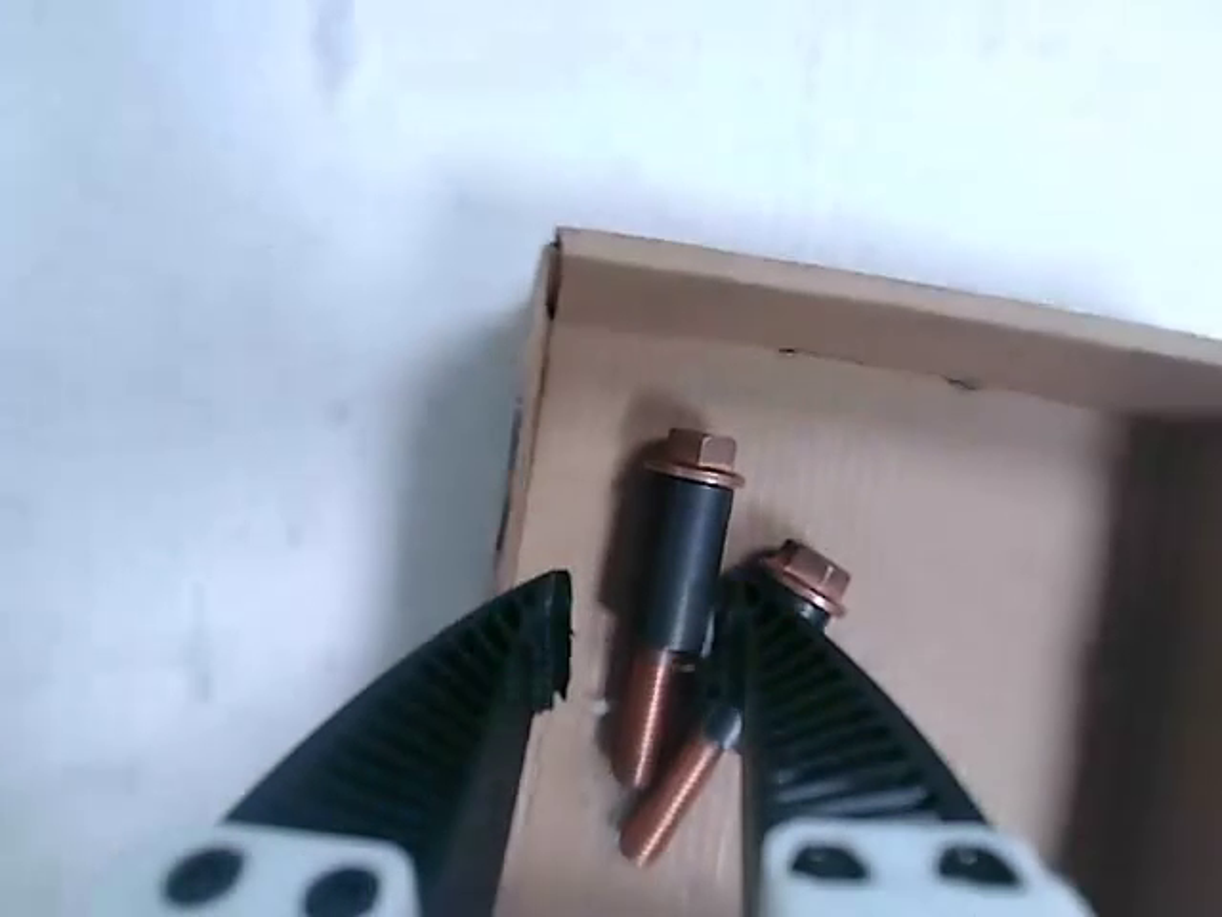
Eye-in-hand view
- Longest visible extent of the copper bolt at (x=795, y=564), in centimetres? Just the number.
= 1.7
